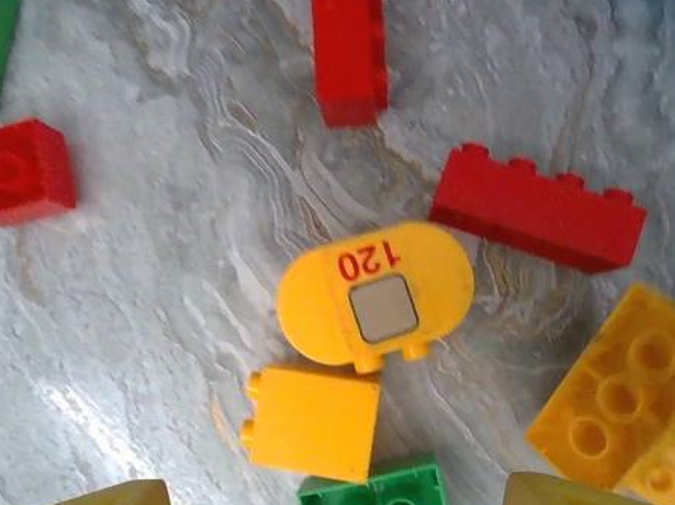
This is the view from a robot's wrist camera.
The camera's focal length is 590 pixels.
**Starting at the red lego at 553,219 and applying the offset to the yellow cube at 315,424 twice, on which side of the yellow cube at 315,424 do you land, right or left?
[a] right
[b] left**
[b] left

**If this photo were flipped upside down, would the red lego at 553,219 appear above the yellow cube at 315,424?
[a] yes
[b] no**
[b] no

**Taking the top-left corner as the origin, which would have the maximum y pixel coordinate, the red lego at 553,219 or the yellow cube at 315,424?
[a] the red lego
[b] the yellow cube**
[b] the yellow cube

